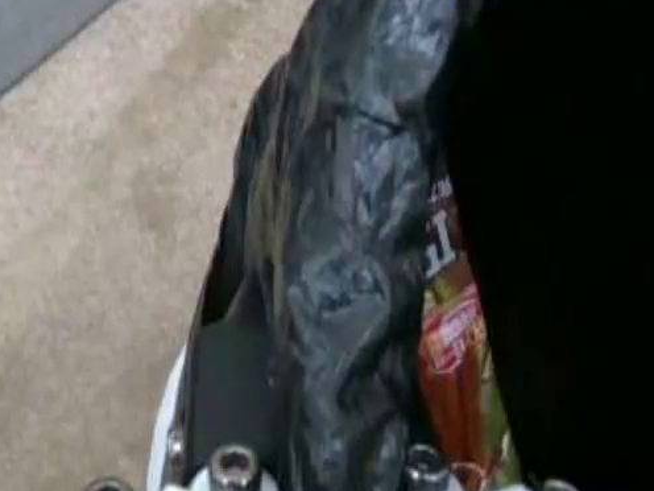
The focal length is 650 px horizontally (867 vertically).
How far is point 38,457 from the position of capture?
1.386 ft

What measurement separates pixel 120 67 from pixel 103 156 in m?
0.094

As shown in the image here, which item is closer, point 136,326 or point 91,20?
point 136,326

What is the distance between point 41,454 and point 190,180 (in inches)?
9.18

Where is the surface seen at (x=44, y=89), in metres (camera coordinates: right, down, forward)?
(-0.267, -0.112, 0.590)

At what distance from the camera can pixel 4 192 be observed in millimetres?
522

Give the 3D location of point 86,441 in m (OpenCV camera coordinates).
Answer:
(-0.172, 0.105, 0.438)

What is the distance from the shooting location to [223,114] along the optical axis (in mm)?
631

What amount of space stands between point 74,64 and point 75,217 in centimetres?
14.7

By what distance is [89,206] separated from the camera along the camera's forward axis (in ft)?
1.764

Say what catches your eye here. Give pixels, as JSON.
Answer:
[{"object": "bag", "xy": [334, 235]}]

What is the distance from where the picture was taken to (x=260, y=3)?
2.392 feet

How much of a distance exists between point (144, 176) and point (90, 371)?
15.8 cm

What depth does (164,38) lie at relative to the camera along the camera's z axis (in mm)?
663

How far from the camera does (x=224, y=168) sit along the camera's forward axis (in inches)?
23.57

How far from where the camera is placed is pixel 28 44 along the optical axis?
0.571 m
